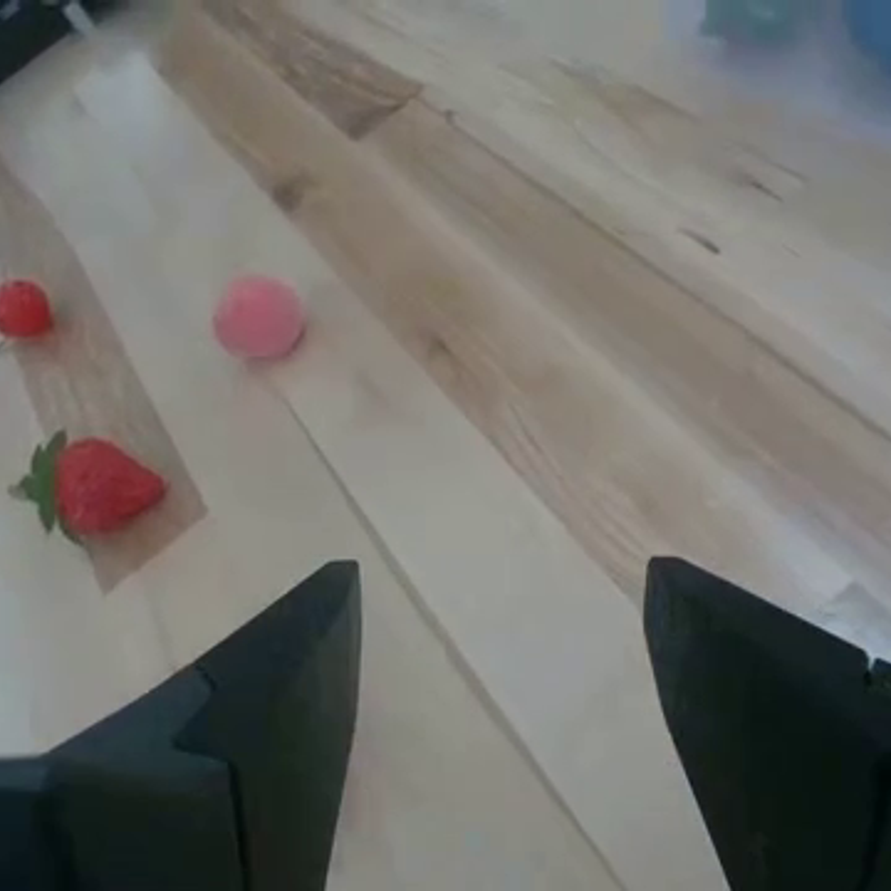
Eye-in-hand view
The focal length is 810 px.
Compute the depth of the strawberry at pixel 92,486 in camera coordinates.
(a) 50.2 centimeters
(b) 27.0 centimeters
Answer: b
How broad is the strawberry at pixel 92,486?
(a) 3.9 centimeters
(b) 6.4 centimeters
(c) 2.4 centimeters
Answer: a
